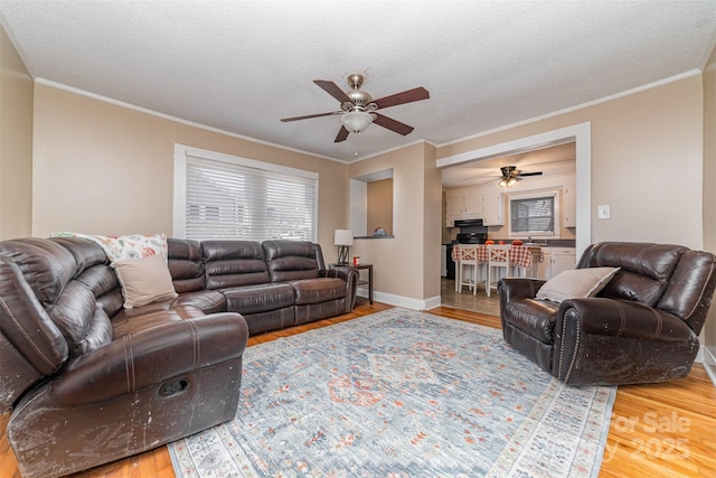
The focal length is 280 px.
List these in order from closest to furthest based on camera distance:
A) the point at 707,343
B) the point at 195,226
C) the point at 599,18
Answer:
the point at 599,18 → the point at 707,343 → the point at 195,226

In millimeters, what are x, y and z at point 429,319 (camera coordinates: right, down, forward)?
(877, 995, 3484)

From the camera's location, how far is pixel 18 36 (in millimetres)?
2025

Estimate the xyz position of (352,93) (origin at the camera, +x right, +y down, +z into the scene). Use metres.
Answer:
(-0.04, -1.13, 2.20)

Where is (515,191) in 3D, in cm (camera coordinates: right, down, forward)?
(367, -110, 658)

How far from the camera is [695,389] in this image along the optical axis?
1.87 meters

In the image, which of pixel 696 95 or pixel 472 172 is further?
pixel 472 172

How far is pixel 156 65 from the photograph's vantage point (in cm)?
235

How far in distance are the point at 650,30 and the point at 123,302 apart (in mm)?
4280

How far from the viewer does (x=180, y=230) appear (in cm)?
351

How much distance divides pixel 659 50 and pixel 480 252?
12.1 feet

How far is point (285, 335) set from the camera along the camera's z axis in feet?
9.65

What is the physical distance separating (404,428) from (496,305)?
11.3 ft

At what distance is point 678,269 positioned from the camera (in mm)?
1930

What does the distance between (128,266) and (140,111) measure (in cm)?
197

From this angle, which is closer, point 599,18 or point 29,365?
point 29,365

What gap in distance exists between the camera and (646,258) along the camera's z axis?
2.13 m

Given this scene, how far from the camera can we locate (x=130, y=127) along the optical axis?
3.12 metres

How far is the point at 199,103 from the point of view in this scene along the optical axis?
3.03 m

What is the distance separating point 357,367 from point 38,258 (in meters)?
1.87

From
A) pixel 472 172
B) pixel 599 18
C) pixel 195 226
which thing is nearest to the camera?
pixel 599 18

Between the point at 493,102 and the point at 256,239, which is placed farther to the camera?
the point at 256,239

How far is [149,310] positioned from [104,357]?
1.17m
